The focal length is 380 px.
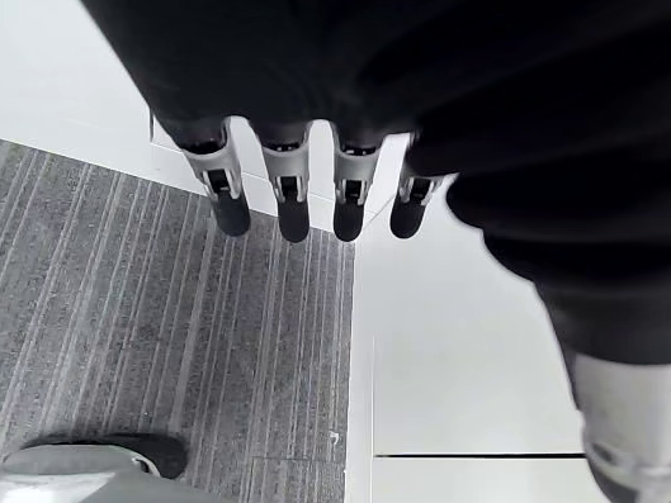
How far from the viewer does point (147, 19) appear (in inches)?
2.46

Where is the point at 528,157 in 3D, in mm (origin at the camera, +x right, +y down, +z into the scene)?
(32, -16, 65)

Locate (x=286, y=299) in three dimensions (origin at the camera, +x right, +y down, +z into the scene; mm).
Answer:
(-88, 86, 682)

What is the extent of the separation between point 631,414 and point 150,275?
0.632 metres

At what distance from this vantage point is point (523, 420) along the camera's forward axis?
0.308 metres

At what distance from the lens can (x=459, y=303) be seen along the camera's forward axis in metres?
0.434

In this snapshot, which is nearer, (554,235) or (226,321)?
(554,235)

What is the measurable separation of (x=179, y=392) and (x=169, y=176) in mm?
350

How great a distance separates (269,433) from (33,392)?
0.314 metres

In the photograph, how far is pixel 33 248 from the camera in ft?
1.869

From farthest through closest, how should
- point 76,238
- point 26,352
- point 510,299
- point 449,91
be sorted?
point 76,238 > point 26,352 > point 510,299 > point 449,91

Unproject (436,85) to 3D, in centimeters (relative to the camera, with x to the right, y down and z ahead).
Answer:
(1.7, -2.7, 6.4)

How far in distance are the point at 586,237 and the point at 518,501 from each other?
325mm

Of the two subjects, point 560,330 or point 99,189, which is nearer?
point 560,330

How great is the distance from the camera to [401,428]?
1.574 feet

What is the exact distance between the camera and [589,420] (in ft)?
0.374

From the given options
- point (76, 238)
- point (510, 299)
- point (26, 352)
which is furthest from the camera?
point (76, 238)

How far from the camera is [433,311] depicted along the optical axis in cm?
47.9

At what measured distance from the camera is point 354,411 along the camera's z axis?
0.622m

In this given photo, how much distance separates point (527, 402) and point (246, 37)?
34.2 cm

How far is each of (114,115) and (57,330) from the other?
0.998 feet

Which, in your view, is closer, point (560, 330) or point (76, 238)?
point (560, 330)

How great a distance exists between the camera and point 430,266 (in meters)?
0.512
